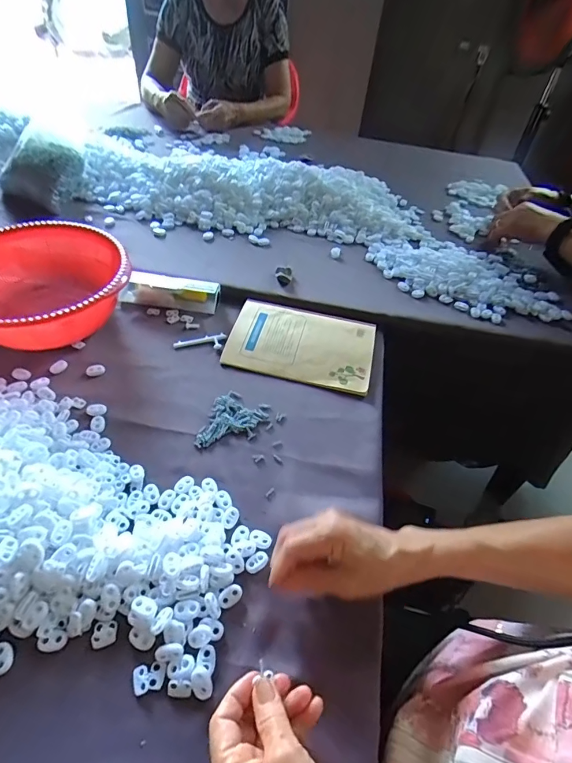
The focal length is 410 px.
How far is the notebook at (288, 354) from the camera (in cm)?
59.5
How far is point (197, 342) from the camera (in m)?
0.587
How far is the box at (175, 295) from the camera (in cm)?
63.0
